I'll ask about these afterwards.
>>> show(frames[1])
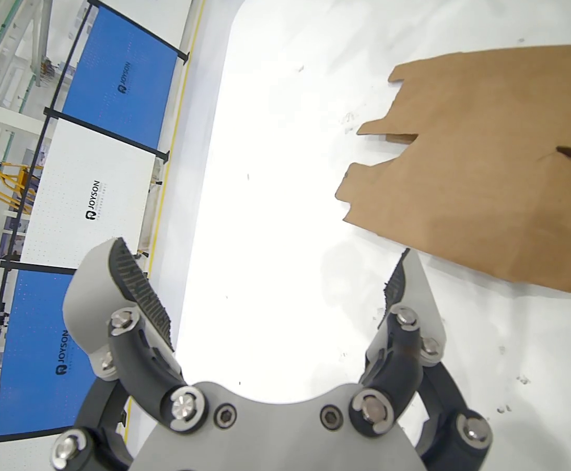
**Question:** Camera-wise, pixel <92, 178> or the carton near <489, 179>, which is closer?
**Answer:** The carton near <489, 179>.

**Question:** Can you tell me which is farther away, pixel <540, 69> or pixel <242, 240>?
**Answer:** Pixel <242, 240>.

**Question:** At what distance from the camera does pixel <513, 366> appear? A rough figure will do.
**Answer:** 138 millimeters.

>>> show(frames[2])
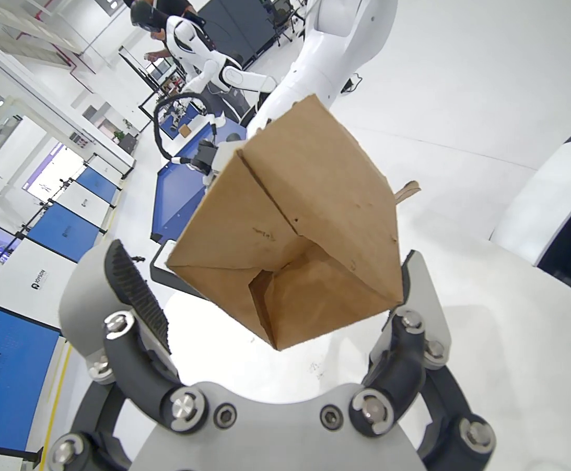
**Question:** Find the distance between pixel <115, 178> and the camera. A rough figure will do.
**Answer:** 6616 millimeters.

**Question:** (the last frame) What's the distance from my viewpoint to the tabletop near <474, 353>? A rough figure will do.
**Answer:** 258 millimeters.

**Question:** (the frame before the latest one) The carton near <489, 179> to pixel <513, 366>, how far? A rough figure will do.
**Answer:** 111 millimeters.

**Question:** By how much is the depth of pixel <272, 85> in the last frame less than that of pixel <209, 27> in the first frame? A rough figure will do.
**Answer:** 518 millimeters.

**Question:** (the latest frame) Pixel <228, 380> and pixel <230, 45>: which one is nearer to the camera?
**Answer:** Pixel <228, 380>.

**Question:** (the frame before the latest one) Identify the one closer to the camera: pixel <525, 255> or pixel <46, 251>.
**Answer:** Pixel <525, 255>.

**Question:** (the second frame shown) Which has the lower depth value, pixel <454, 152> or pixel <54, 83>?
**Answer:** Pixel <454, 152>.

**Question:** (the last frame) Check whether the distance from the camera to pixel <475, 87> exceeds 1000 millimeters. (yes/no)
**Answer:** Yes.

